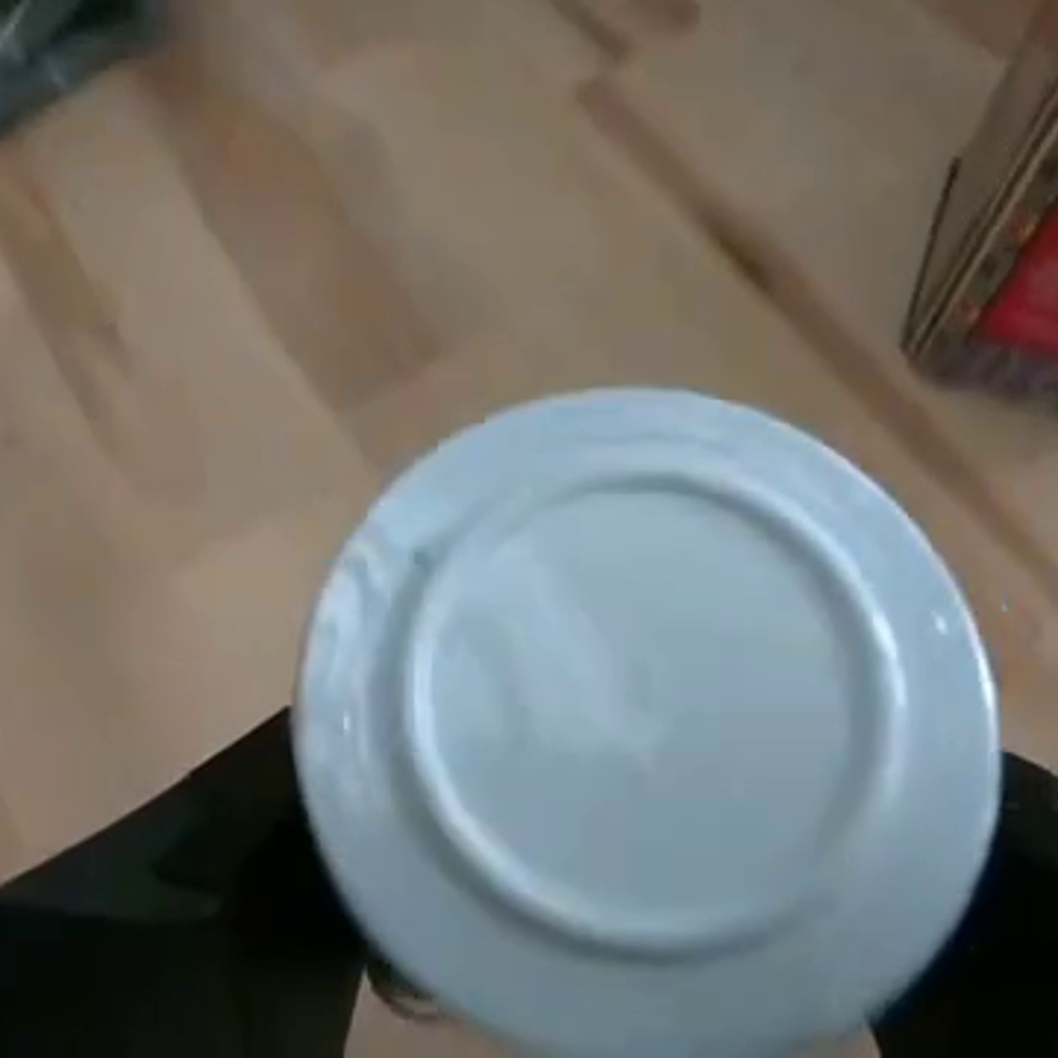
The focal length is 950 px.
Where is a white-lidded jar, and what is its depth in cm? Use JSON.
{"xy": [650, 706], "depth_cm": 6.6}
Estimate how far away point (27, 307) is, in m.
0.21
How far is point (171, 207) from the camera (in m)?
0.22
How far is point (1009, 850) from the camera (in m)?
0.07
